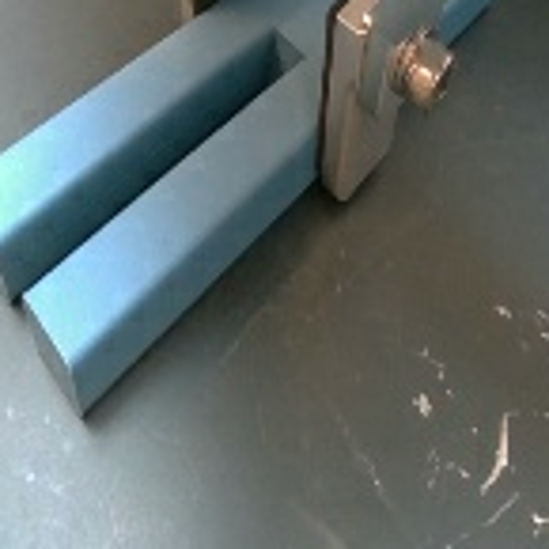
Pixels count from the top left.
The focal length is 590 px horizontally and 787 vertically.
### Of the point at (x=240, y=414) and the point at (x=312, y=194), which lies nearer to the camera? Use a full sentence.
Of the point at (x=240, y=414) and the point at (x=312, y=194), the shallower in depth is the point at (x=240, y=414).

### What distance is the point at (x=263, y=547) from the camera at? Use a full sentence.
The estimated depth of the point at (x=263, y=547) from the camera is 105 millimetres.

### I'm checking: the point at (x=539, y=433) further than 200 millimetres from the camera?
no

